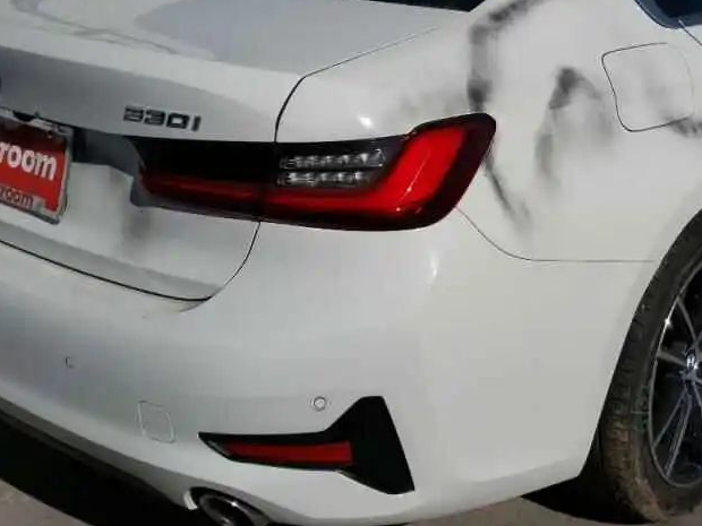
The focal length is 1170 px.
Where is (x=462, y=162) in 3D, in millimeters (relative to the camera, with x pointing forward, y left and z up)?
(2027, -193, 175)

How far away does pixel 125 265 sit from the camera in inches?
86.9

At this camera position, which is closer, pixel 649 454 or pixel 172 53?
pixel 172 53

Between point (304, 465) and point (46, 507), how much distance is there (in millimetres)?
1121

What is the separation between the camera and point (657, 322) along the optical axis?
2423 mm

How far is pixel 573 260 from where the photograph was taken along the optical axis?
7.17ft

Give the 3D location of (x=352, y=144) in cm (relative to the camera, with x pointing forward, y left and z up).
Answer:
(196, 0, 20)

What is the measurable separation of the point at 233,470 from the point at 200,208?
18.4 inches

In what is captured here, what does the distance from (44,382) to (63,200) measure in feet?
1.13

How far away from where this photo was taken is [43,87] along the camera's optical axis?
7.40ft

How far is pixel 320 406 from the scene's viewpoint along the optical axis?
205 cm

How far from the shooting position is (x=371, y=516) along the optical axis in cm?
217

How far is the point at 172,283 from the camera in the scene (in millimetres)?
2138

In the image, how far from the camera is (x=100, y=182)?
2.25 m

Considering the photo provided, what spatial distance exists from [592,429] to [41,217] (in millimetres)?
1167

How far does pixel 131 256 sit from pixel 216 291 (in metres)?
0.21

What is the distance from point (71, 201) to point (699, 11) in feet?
4.72

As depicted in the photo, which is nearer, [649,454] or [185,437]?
[185,437]

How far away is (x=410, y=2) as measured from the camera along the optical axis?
2.31m

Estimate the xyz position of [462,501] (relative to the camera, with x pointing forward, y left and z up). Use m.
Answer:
(2.22, -0.21, -0.44)
